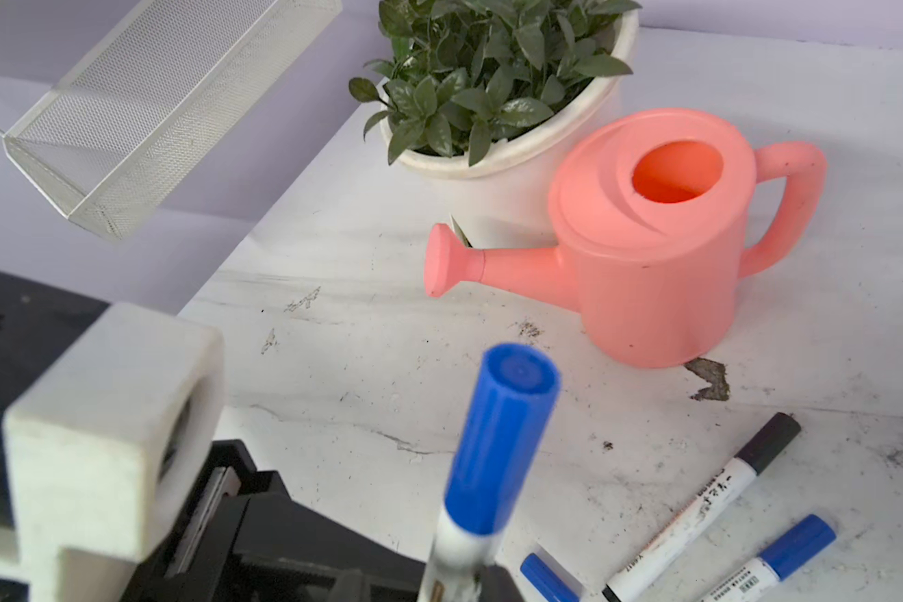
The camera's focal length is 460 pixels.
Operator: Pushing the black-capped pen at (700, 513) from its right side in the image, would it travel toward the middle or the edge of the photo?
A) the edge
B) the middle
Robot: B) the middle
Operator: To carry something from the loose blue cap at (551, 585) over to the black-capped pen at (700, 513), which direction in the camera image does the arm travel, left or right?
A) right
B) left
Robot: A) right
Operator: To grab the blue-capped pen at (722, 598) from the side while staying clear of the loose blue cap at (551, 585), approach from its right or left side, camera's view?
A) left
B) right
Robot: B) right
